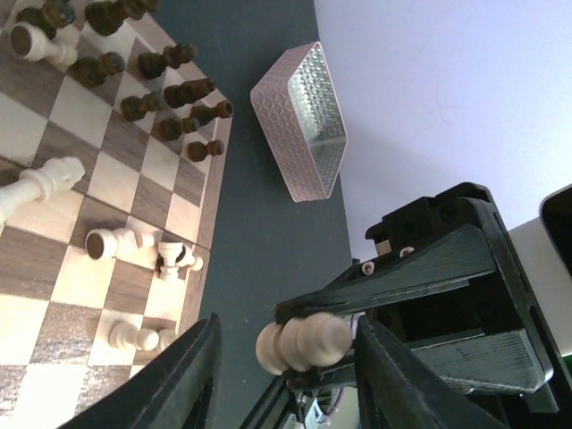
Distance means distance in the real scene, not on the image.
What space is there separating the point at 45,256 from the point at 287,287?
12.80 inches

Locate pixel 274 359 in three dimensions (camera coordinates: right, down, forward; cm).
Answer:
(-0.4, 4.1, 10.1)

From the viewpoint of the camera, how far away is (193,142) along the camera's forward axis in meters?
0.275

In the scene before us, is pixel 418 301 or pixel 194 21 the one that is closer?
pixel 418 301

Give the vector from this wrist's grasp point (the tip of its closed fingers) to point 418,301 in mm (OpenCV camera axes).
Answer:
(58, 5, 61)

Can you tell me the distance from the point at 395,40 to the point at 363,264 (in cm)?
63.2

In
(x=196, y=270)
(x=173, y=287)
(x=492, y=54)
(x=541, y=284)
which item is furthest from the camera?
(x=492, y=54)

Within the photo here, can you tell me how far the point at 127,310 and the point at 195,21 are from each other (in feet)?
0.889

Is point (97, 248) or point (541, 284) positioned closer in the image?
point (541, 284)

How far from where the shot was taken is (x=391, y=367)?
2.56 inches

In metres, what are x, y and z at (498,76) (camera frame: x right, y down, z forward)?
(0.368, -0.246, 0.605)

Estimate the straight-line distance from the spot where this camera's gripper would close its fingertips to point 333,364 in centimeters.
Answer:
1.4

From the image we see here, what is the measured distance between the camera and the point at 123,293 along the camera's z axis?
21.2 cm

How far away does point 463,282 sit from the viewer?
12.2 cm

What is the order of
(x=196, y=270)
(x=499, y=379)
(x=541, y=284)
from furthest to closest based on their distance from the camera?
(x=196, y=270) > (x=541, y=284) > (x=499, y=379)

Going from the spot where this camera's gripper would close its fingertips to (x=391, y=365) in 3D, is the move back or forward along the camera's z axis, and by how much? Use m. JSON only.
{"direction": "back", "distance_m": 0.030}

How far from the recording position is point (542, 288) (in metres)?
0.138

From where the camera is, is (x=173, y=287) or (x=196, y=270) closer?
(x=173, y=287)

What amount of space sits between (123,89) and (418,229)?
197 millimetres

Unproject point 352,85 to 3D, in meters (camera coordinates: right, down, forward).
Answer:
(0.131, -0.265, 0.703)

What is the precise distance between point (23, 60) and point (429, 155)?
0.651m

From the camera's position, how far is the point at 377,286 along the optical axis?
0.358 ft

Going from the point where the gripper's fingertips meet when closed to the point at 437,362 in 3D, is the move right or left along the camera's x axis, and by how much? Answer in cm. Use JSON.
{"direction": "right", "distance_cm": 4.5}

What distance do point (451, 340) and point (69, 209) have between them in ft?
0.621

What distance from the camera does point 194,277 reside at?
271 mm

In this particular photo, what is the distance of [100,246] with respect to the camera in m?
0.186

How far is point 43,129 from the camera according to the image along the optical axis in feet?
0.578
